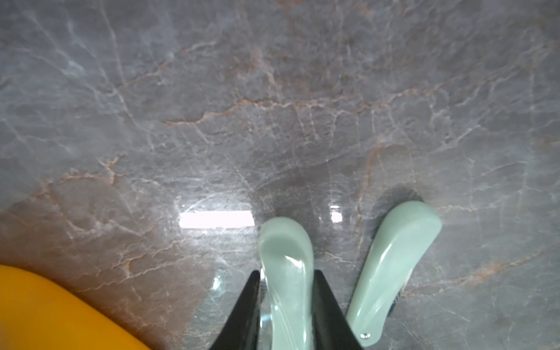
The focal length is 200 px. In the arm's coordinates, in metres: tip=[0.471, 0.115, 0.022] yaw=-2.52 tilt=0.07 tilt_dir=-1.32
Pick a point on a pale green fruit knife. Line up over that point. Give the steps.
Pale green fruit knife: pixel (411, 225)
Where the gripper would land: (285, 282)
Gap right in the image ≈ 0.054 m
Gap up in the image ≈ 0.030 m
Image right, in the arm's axes = (cos(yaw), sin(yaw)) = (cos(-2.52), sin(-2.52)) = (-0.813, -0.582)
Image up, in the arm's axes = (-sin(yaw), cos(yaw)) = (0.582, -0.813)
Move = gap right × image right + gap up × image up = 0.054 × (-0.813, -0.582) + 0.030 × (0.582, -0.813) = (-0.026, -0.056) m
Target = tip + move = (0.471, 0.115) + (-0.026, -0.056) = (0.445, 0.059) m
Length of the move = √((-0.026)² + (-0.056)²) = 0.062 m
Lined up before moving (within 0.02 m)? 0.062 ≥ 0.02, so no
